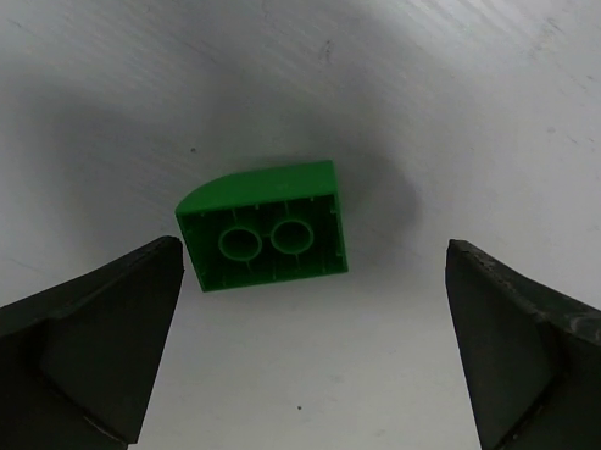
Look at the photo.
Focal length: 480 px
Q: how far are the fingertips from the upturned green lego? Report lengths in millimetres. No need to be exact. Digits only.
16
